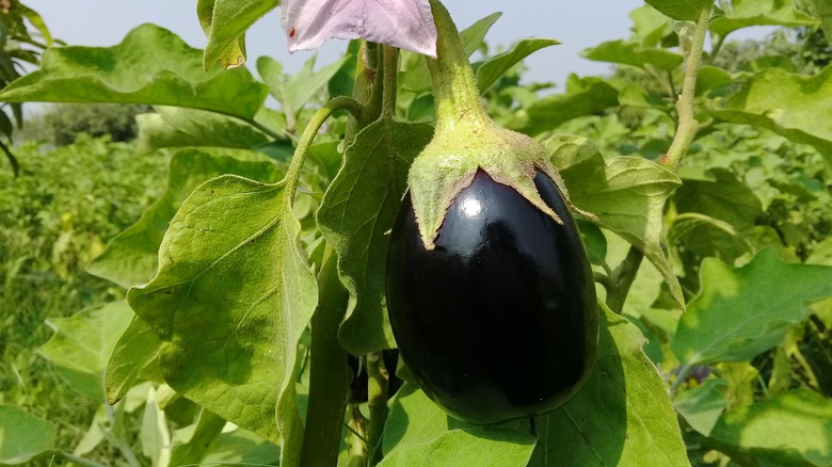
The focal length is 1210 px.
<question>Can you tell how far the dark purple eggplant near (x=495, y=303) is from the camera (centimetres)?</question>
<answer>approx. 49.4 cm</answer>
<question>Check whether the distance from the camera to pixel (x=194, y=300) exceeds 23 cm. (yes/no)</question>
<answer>yes</answer>
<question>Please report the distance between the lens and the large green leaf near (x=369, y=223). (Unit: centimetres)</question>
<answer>approx. 55.9 cm</answer>
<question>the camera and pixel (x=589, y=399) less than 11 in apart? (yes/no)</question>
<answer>no</answer>
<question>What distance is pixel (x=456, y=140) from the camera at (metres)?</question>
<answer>approx. 0.521 m</answer>
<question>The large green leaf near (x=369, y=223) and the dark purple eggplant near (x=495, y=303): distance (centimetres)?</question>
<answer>approx. 9.1 cm</answer>
